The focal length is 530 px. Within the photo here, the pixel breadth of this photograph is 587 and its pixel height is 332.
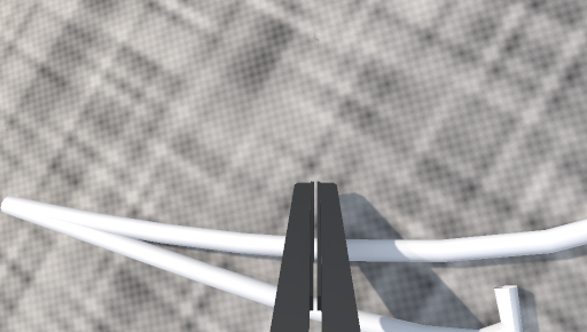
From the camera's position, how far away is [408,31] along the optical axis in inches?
4.95

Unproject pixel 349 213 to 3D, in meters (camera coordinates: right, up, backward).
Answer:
(0.013, -0.011, -0.126)

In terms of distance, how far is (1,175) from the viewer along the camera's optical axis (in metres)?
0.158

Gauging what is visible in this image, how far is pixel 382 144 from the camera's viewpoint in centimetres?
12.5

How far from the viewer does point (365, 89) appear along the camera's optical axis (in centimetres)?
12.8

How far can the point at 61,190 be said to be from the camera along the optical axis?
0.151 m

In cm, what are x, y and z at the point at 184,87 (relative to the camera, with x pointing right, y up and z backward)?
(-2.9, 2.1, -14.3)

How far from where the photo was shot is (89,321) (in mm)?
144

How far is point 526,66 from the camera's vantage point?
11.6 centimetres

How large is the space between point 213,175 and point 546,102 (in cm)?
8.1

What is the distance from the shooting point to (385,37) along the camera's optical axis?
127mm

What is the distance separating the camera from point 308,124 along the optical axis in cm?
13.1

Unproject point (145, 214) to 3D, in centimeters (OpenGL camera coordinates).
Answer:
(-3.8, -1.2, -14.2)
